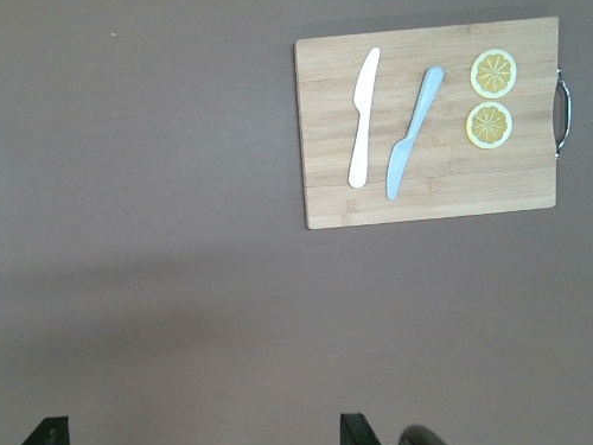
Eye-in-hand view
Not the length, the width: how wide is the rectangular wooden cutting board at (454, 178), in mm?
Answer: 326 mm.
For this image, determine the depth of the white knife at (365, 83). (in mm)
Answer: 579 mm.
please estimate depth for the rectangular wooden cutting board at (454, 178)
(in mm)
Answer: 598 mm.
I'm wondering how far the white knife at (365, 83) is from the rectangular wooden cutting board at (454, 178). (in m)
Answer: 0.170 m.
